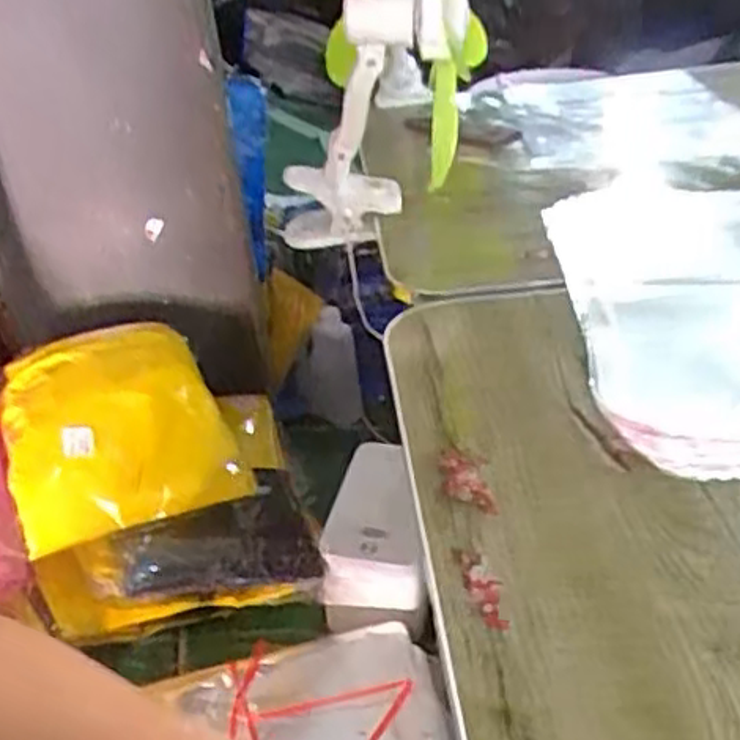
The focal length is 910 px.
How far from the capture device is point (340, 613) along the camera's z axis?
103.1cm

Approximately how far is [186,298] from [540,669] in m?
0.743

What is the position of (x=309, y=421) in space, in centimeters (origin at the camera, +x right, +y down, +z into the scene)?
(-8.9, 7.5, 132.9)

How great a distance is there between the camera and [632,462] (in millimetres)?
637

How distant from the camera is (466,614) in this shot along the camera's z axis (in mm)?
536

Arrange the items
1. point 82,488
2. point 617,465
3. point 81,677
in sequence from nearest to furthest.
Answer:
point 81,677 → point 617,465 → point 82,488

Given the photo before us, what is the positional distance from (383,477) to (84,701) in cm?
74.9

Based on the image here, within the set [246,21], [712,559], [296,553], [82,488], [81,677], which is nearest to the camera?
[81,677]

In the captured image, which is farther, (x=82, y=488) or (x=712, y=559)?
(x=82, y=488)

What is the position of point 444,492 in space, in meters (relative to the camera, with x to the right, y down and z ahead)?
(0.052, 0.085, 0.630)

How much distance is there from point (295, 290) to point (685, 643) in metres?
0.860

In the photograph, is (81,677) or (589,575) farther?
(589,575)

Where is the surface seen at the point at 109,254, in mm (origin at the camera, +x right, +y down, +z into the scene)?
(-313, -139, 1098)

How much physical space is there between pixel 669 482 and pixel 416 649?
45.0cm

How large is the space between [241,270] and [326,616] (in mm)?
421

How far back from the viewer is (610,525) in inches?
23.54

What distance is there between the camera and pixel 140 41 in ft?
3.025

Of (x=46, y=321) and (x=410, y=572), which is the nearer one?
(x=410, y=572)

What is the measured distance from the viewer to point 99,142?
3.355 ft

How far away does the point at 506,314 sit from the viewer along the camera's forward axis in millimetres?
842

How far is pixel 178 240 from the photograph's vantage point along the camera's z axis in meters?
1.081

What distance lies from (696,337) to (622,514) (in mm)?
238

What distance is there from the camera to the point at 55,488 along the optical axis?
918 millimetres
